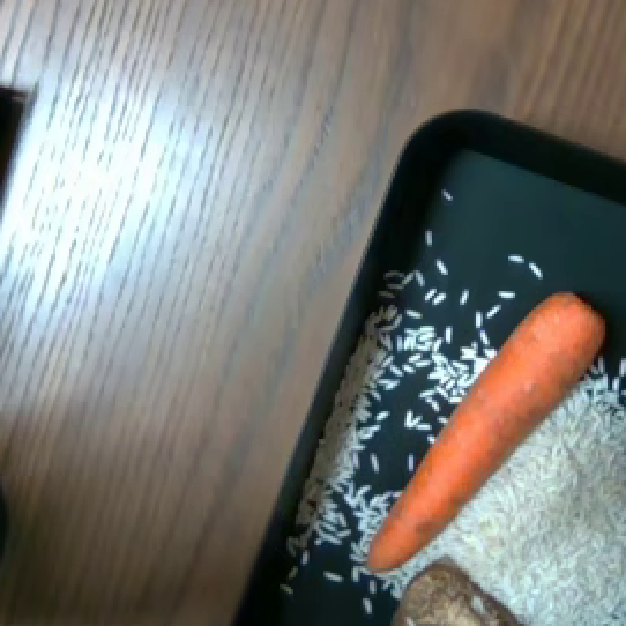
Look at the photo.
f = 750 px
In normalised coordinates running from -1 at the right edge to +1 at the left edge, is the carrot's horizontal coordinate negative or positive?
Negative.
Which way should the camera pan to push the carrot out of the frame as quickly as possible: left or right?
Left.
